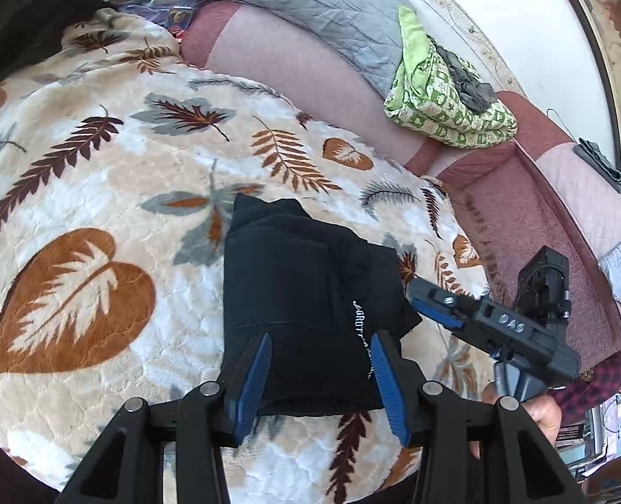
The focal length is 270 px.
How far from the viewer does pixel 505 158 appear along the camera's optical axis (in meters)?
0.696

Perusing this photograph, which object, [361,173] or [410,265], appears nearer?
[410,265]

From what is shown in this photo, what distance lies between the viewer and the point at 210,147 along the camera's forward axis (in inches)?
12.33

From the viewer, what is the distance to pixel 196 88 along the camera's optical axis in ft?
1.241

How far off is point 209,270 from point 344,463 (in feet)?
0.709

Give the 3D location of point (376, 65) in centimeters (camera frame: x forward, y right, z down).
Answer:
(51.1, 15.0, -45.0)

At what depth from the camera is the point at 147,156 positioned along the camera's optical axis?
249mm

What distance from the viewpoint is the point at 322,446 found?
0.604ft

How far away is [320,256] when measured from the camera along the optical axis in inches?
8.72

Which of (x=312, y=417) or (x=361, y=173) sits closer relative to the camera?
(x=312, y=417)

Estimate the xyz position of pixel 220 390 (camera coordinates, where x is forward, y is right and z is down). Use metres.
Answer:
(0.073, -0.029, 0.044)

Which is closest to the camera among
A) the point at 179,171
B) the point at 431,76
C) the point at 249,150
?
the point at 179,171

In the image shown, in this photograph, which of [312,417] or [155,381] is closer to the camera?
[155,381]

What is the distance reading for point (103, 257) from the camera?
170mm

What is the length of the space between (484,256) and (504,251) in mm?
69

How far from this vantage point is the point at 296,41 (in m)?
0.479

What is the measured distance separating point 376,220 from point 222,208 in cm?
26.5

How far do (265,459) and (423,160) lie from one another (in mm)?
836

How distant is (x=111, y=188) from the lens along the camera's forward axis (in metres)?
0.203

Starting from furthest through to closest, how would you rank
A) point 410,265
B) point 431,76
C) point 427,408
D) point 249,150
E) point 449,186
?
point 449,186
point 431,76
point 410,265
point 249,150
point 427,408

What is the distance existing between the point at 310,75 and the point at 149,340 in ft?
2.040

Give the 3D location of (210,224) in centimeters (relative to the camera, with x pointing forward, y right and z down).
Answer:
(25.4, -10.0, -2.8)

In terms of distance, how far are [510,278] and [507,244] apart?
10.9cm
